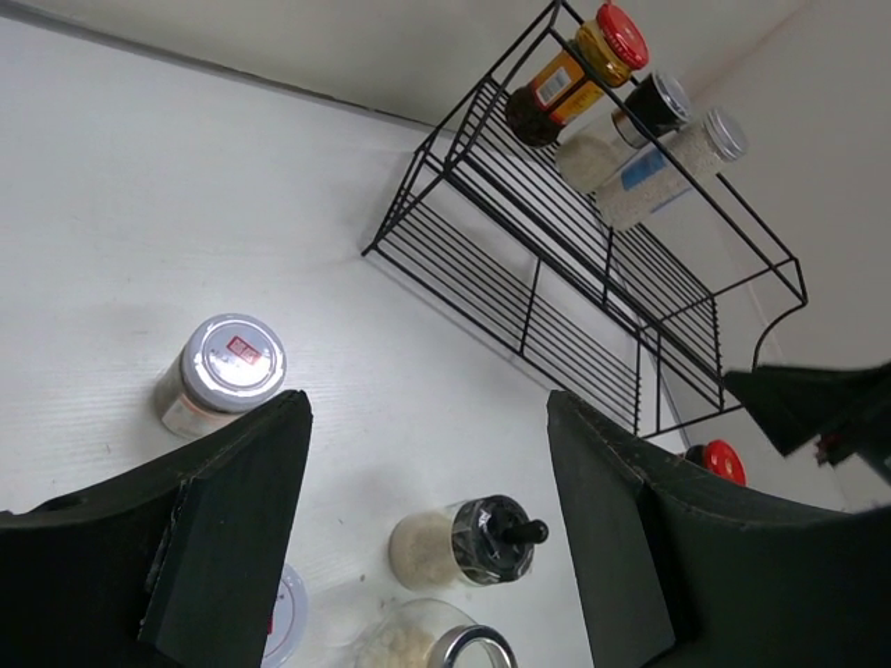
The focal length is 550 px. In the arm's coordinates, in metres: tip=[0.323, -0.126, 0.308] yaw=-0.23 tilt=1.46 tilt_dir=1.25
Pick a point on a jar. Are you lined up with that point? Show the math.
Jar: at (230, 365)
Spot straight below the gripper: (172, 553)
Error right in the image ≈ -0.011 m (as if seen from straight overhead; perspective puts the point's pixel right of the landing spot)
Error up in the image ≈ 0.094 m
Image right, in the arm's axes = (cos(yaw), sin(yaw)) = (cos(-0.23), sin(-0.23)) = (0.974, -0.228)
Image up, in the arm's axes = (-sin(yaw), cos(yaw)) = (0.228, 0.974)
Move = error right × image right + error up × image up = -0.011 × (0.974, -0.228) + 0.094 × (0.228, 0.974) = (0.011, 0.094) m
Target = tip + move = (0.323, -0.126) + (0.011, 0.094) = (0.334, -0.032) m
Length of the move = √(0.011² + 0.094²) = 0.095 m
Lined up (within 0.02 m)? 0.095 ≥ 0.02, so no
